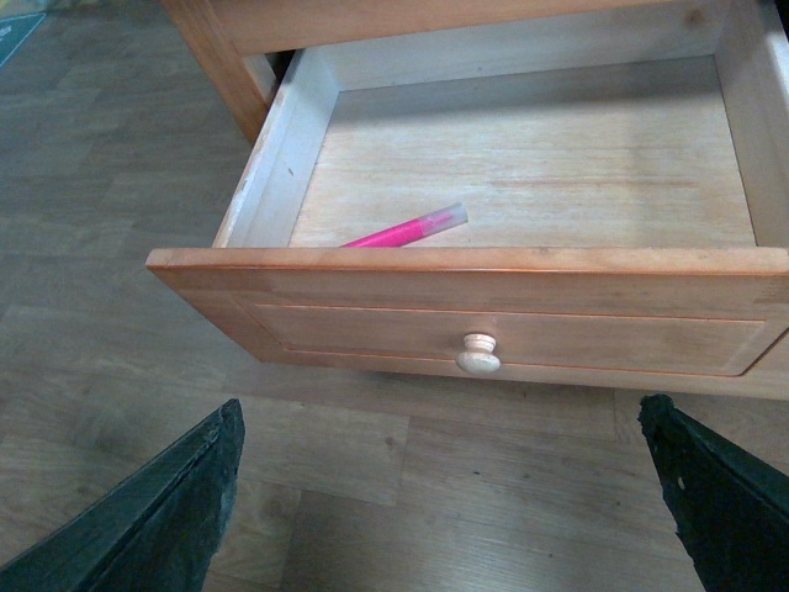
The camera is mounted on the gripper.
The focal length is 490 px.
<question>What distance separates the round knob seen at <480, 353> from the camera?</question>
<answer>Approximately 27 cm</answer>
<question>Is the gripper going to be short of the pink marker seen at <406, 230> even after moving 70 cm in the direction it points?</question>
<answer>No</answer>
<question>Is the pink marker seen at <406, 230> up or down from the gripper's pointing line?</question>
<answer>Down</answer>
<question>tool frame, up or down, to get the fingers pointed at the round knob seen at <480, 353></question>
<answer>Down</answer>
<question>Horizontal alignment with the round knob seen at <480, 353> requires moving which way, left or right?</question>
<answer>Right</answer>
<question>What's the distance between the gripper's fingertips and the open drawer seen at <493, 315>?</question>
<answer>Approximately 16 cm</answer>
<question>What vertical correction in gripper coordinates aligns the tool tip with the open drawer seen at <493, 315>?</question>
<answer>Down by 7 cm</answer>
